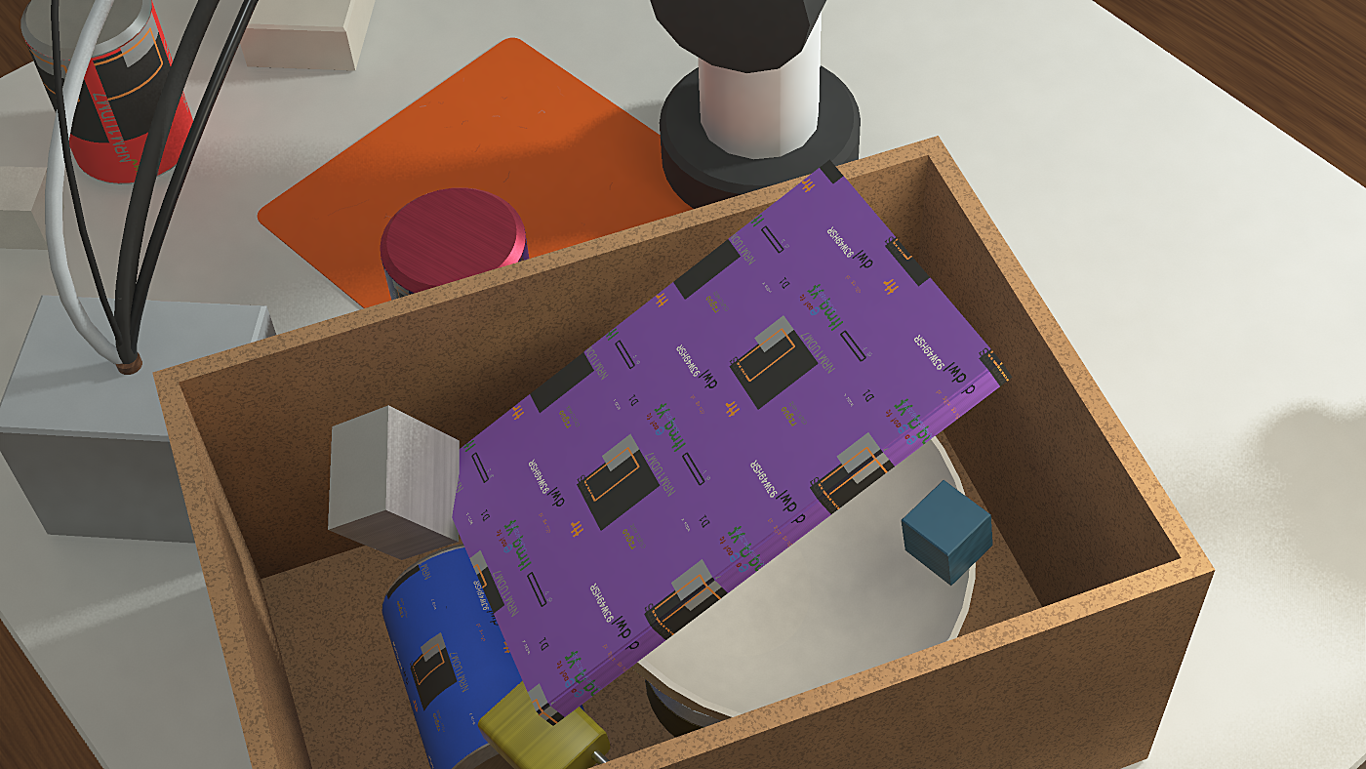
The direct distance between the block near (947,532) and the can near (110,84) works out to 0.556 m.
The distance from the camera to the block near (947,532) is 0.827 m.
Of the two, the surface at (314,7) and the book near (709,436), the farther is the surface at (314,7).
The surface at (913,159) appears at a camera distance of 0.894 m.
